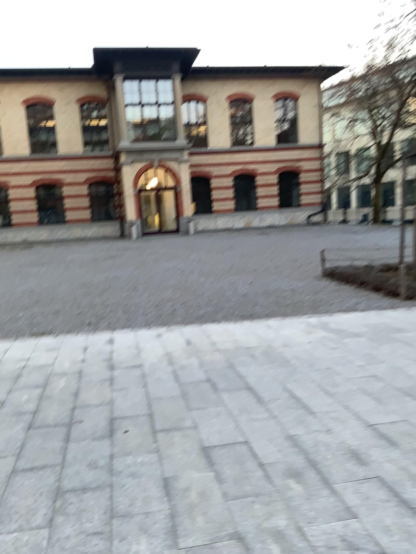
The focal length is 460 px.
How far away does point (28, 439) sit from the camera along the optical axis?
319 cm

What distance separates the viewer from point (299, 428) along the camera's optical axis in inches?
126

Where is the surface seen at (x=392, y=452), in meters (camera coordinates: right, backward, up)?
(1.14, -2.85, -1.12)

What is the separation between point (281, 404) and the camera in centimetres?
360

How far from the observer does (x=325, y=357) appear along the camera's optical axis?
15.5 ft

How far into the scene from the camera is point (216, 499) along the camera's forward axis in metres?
2.44

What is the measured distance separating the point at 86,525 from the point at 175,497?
470mm

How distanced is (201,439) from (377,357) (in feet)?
7.78

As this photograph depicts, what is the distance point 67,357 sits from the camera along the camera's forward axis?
4.95m

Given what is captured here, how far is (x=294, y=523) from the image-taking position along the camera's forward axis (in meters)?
2.24

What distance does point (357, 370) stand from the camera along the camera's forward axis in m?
4.31

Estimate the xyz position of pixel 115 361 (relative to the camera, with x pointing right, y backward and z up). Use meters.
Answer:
(-0.95, -4.75, -0.93)

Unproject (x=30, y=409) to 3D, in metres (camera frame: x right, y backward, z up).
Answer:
(-1.42, -3.70, -1.11)

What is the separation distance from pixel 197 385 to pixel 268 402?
2.31 ft

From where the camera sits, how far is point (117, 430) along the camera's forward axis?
324 centimetres

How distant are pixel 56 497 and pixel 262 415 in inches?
60.4
